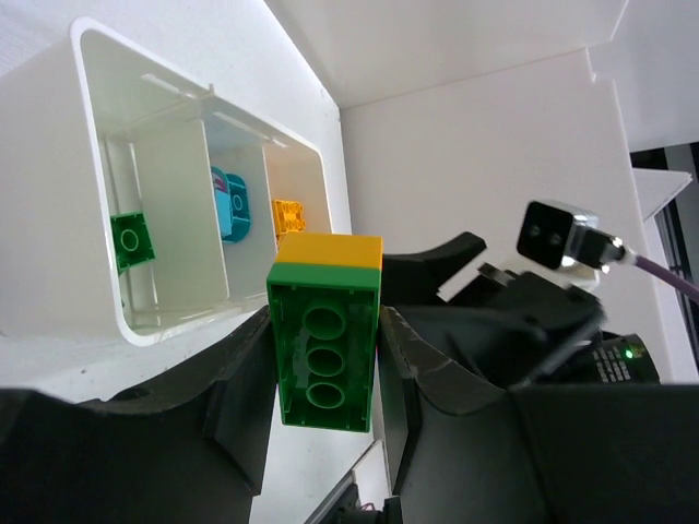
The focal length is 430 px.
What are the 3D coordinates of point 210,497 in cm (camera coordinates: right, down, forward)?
(-2.4, 3.9, 7.2)

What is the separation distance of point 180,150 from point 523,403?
305mm

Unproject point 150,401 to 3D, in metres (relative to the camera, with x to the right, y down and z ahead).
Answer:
(-0.032, 0.021, 0.068)

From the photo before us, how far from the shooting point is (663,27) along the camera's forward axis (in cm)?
84.1

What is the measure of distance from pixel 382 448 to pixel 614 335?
650mm

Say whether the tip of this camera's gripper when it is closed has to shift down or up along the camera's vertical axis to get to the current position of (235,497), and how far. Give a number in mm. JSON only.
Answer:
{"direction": "down", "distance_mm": 30}

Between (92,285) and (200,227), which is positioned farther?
(200,227)

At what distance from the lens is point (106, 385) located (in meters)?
0.27

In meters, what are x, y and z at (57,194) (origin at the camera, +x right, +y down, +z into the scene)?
(-0.128, -0.032, 0.184)

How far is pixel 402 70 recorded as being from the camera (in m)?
0.85

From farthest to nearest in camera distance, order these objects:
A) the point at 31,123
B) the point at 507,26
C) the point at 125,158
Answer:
the point at 507,26, the point at 125,158, the point at 31,123

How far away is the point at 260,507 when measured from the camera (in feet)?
1.36

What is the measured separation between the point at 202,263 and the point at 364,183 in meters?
0.68

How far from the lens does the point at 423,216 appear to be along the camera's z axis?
2.914 ft

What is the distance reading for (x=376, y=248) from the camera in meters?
0.13

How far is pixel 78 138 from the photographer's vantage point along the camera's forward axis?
0.566ft

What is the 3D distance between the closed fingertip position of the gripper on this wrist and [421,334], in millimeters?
65

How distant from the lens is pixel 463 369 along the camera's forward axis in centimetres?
9.0

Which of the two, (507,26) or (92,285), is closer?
(92,285)

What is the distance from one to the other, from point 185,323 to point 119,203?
131 mm

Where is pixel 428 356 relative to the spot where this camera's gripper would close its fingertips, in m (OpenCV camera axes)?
(0.023, 0.004, -0.052)

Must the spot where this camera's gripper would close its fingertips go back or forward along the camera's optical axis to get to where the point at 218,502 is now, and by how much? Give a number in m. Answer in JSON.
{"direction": "back", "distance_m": 0.073}

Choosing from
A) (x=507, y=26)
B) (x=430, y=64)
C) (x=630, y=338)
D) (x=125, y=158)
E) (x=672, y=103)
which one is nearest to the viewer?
(x=630, y=338)

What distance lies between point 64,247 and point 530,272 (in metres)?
0.26

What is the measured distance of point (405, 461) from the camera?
0.08 metres

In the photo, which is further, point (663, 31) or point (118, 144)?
point (663, 31)

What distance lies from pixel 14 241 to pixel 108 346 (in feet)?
0.31
